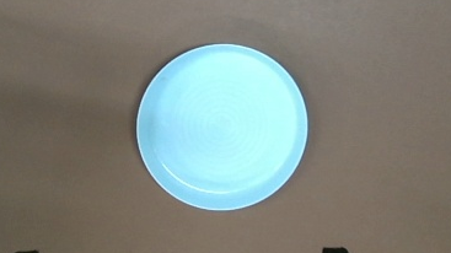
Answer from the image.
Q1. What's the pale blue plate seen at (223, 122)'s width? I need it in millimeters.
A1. 184

